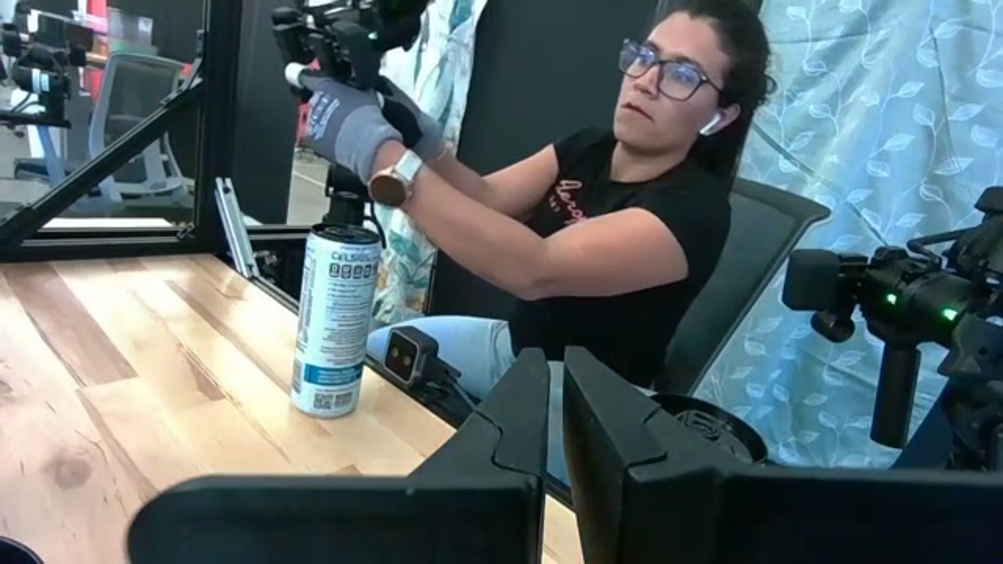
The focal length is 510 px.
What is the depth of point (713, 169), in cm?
67.5
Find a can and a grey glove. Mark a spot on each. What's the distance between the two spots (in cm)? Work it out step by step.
Can: pixel (342, 245), depth: about 39.3 cm
Grey glove: pixel (350, 130), depth: about 41.7 cm
Offset in the image plane: about 9.6 cm
Depth offset = 41.7 - 39.3 = 2.4 cm
Straight-line distance = sqrt(offset in the image plane^2 + depth offset^2) = sqrt(9.6^2 + 2.4^2) = 9.9 cm
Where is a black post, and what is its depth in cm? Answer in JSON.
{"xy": [221, 41], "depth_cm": 63.2}
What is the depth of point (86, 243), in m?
0.622
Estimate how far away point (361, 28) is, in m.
0.402
